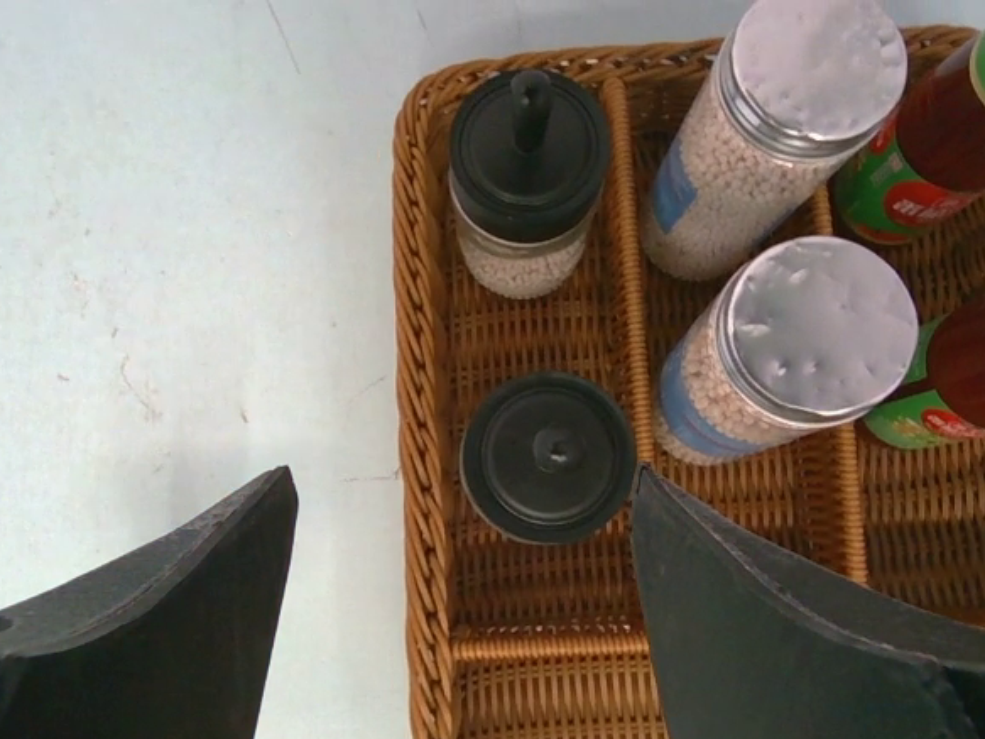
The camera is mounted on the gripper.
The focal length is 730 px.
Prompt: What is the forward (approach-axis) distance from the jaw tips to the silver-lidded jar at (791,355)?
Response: 67 millimetres

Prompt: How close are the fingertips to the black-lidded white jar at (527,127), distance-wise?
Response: 155 millimetres

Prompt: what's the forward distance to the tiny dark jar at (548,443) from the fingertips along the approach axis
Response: 69 millimetres

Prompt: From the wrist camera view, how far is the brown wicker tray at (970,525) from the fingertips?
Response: 317 millimetres

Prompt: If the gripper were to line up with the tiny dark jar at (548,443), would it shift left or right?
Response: right

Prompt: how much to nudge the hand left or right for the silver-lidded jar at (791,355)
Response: 99 millimetres right

